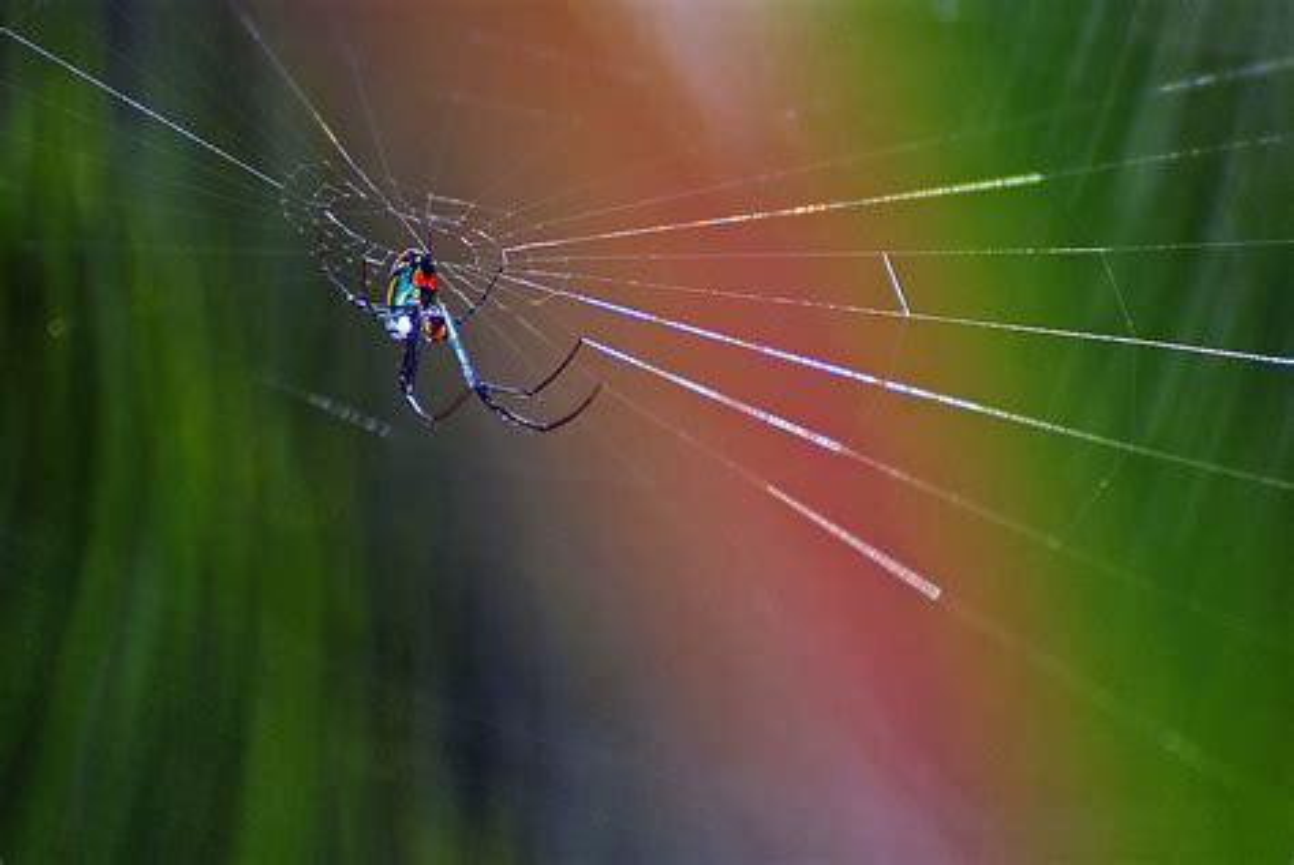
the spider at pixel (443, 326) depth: 0.132 meters
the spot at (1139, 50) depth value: 0.099 meters
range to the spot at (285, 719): 0.109 meters
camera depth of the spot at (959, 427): 0.103 meters
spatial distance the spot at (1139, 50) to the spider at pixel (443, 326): 0.054 meters
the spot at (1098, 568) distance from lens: 0.094 meters
